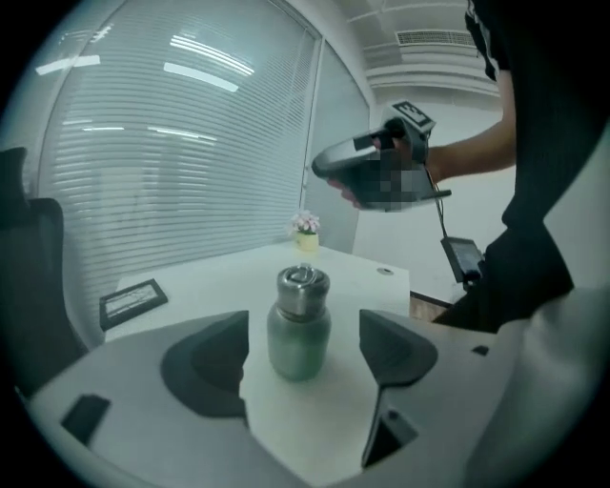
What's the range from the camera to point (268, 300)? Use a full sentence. The z-distance from the camera to point (268, 300) is 0.295 meters.
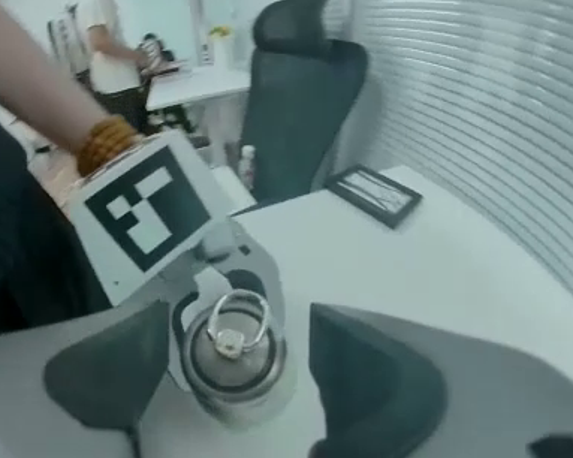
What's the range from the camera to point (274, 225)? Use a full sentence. The z-distance from the camera to point (274, 225) is 0.352 meters.
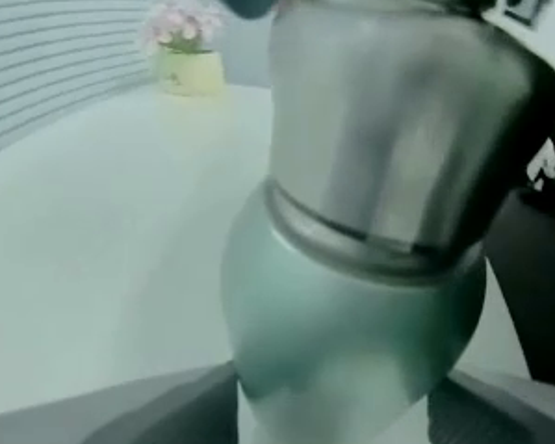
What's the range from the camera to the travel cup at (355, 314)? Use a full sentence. The z-distance from the camera to the travel cup at (355, 314) is 0.058 meters.
